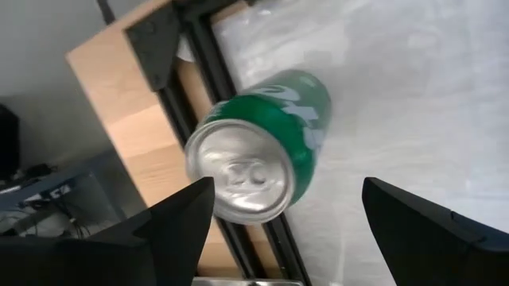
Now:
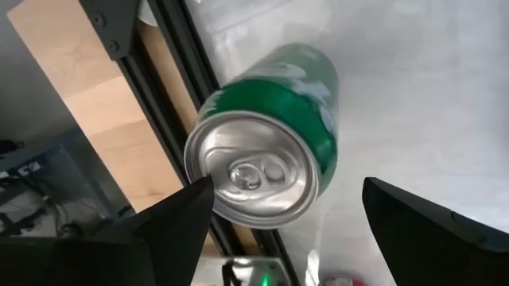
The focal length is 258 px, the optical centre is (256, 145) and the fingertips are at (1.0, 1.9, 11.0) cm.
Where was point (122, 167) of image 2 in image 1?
[152, 188]
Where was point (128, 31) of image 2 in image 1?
[167, 66]
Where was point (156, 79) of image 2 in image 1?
[188, 107]
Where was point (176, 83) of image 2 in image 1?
[206, 110]
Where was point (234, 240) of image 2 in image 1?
[256, 263]
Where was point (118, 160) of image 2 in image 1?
[149, 181]
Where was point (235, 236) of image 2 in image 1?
[257, 258]
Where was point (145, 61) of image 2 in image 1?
[180, 92]
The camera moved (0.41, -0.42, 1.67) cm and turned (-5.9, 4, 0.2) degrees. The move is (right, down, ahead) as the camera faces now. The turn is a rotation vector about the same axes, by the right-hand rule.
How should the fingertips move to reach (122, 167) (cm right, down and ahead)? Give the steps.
Match in image 1: (152, 188)
Lens distortion: small
Corrected for the turn = (152, 188) rotated by (5.9, -4, -0.2) degrees = (132, 162)
Parallax in x = 132 - 122 = 10 px
Pixels from centre = 132 - 256 = -124 px
Depth = (focal length · move right - pixels from centre · move ahead) / parallax = (258 · 0.41 - (-124) · 1.67) / 10 = (105.78 - (-207.08)) / 10 = 312.86 / 10 = 31.3 cm
Right of the camera = (x - centre x) · depth / focal length = (122 - 256) · 31.3 / 258 = -16.3 cm
Down from the camera = (y - centre y) · depth / focal length = (167 - 145) · 31.3 / 258 = 2.7 cm
From the fingertips = (right, down, depth) - fingertips = (-16.3, 2.7, 31.3) - (1.0, 1.9, 11.0) = (-17.3, 0.8, 20.3) cm
Is that point where the fingertips would close? no
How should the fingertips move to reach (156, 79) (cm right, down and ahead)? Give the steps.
Match in image 1: (188, 107)
Lens distortion: small, but the parallax is too slight for a reliable depth
Estimated depth ≈ 23.0 cm
Right of the camera = (x - centre x) · depth / focal length = (156 - 256) · 23.0 / 258 = -8.9 cm
Down from the camera = (y - centre y) · depth / focal length = (79 - 145) · 23.0 / 258 = -5.9 cm
From the fingertips = (right, down, depth) - fingertips = (-8.9, -5.9, 23.0) - (1.0, 1.9, 11.0) = (-9.9, -7.8, 12.0) cm
Is that point where the fingertips would close? no
